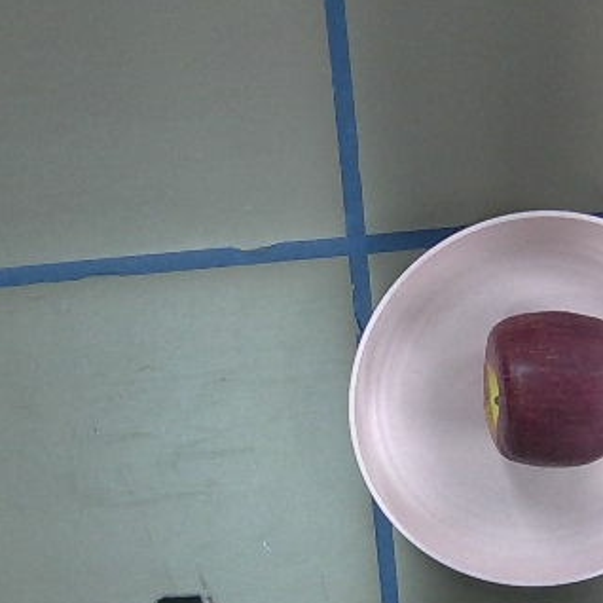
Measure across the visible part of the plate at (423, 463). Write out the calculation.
Physical span ≈ 19.7 cm
Edges: (541, 211), (541, 586)
Apparent span = 586 - 211 = 375 px
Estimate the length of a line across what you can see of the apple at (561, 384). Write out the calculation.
Physical span ≈ 7.3 cm
Edges: (561, 311), (561, 467)
Apparent span = 467 - 311 = 156 px
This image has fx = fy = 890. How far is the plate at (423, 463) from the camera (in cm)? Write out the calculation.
Depth = focal length · physical span / apparent span = 890 · 19.7 / 375 = 46.8 cm
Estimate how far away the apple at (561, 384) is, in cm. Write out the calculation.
Depth = focal length · physical span / apparent span = 890 · 7.3 / 156 = 41.6 cm
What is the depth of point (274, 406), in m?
0.482
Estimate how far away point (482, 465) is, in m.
0.486
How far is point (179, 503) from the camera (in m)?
0.494
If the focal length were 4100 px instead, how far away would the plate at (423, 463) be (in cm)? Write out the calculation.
Depth = focal length · physical span / apparent span = 4100 · 19.7 / 375 = 215.4 cm
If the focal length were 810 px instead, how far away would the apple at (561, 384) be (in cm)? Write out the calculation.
Depth = focal length · physical span / apparent span = 810 · 7.3 / 156 = 37.9 cm
